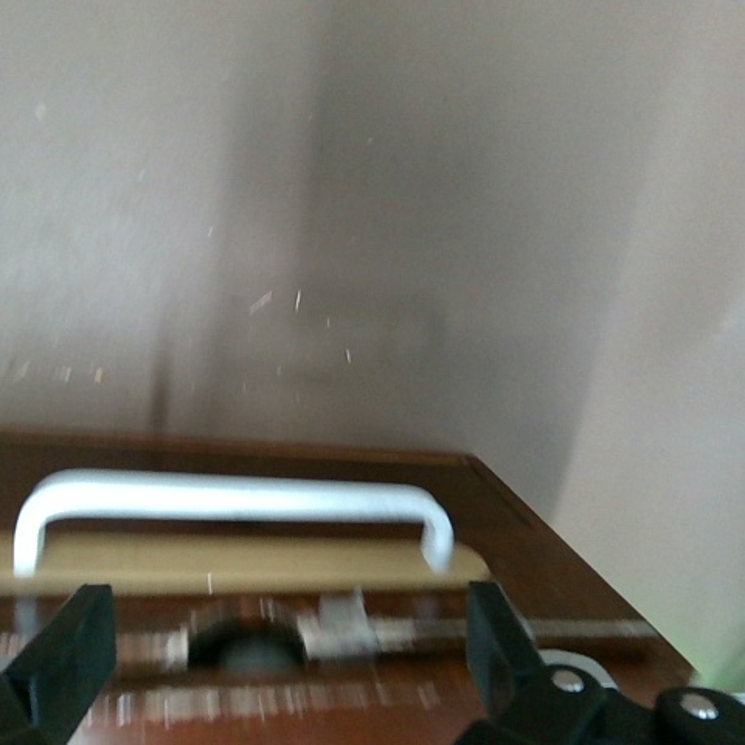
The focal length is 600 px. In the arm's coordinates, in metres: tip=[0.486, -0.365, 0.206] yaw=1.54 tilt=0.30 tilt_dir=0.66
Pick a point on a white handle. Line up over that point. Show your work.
White handle: at (232, 503)
Spot straight below the gripper: (264, 479)
Error right in the image ~ -0.014 m
Error up in the image ~ -0.006 m
Image right, in the arm's axes = (cos(yaw), sin(yaw)) = (cos(1.54), sin(1.54)) = (0.031, 1.000)
Image up, in the arm's axes = (-sin(yaw), cos(yaw)) = (-1.000, 0.031)
Move = error right * image right + error up * image up = -0.014 * (0.031, 1.000) + (-0.006) * (-1.000, 0.031) = (0.006, -0.014) m
Goal = tip + move = (0.486, -0.365) + (0.006, -0.014) = (0.492, -0.379) m
Distance to move = sqrt(0.006**2 + (-0.014)**2) = 0.015 m
Lined up before the move (within 0.02 m)? 0.015 < 0.02, so yes
